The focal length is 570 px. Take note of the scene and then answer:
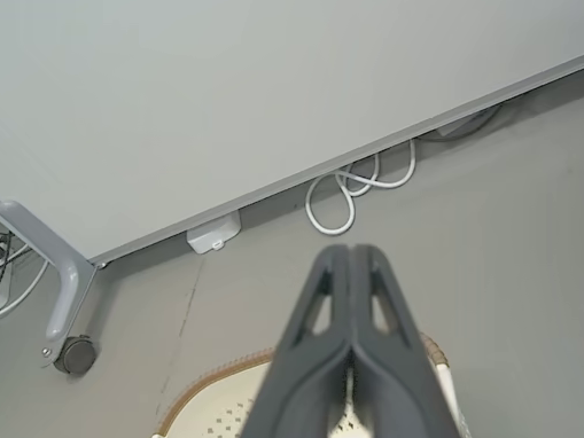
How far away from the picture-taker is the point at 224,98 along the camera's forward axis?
31.09 inches

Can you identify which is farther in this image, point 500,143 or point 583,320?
point 500,143

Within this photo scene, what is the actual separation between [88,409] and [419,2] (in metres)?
0.746

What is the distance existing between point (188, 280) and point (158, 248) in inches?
5.84

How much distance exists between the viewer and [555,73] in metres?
0.731

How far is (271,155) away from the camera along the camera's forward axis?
850mm

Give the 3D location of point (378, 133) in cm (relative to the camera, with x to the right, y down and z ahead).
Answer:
(12.5, -12.5, 81.3)

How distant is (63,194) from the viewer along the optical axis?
925mm

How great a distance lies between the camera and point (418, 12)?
2.257 feet

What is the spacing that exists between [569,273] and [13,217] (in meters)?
0.840

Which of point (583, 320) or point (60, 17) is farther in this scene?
point (60, 17)

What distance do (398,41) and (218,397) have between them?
482 millimetres

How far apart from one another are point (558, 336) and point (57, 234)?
0.803m

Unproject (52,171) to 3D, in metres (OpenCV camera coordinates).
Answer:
(-0.364, -0.072, 0.896)

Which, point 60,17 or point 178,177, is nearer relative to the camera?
point 60,17

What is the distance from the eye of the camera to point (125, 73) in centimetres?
77.3

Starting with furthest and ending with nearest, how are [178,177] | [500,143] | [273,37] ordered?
[178,177]
[500,143]
[273,37]

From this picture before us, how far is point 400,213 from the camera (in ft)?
2.650

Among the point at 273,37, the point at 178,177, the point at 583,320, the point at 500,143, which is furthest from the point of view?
the point at 178,177

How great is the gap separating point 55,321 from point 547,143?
81.0 centimetres

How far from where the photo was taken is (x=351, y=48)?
72.7cm

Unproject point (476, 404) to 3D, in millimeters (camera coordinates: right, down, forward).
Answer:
(188, 190, 552)

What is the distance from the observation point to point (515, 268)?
0.639 metres
